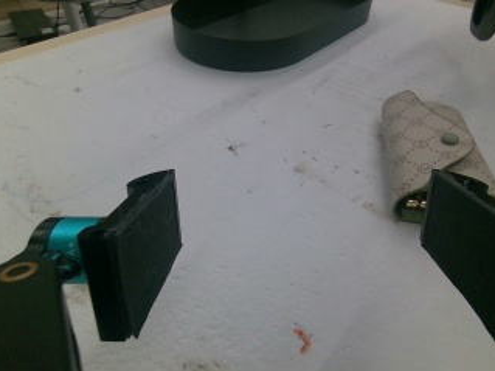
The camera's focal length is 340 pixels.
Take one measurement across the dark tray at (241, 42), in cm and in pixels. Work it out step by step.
Actual size: about 19.1 cm
Opposite edges: (174, 35), (343, 35)
Size in the image = 343 - 174 = 169 px
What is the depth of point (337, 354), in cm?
14.5
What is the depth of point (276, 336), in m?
0.149
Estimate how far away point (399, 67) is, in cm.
35.8
